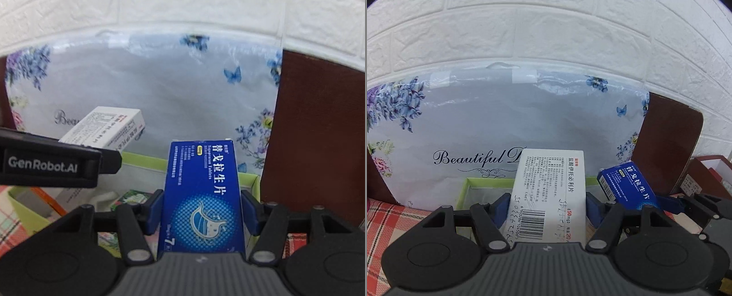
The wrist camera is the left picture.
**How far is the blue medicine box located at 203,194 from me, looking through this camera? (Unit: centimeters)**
~13.2 centimeters.

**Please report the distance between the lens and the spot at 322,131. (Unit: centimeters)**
~20.8 centimeters.

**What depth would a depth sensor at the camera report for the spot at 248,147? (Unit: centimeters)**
~24.4 centimeters.

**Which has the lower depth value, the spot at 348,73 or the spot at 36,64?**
The spot at 348,73.

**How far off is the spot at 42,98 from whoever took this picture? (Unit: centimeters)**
~29.7 centimeters.

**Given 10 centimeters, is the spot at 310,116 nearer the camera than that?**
No.

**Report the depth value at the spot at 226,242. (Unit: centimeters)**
~11.0 centimeters.

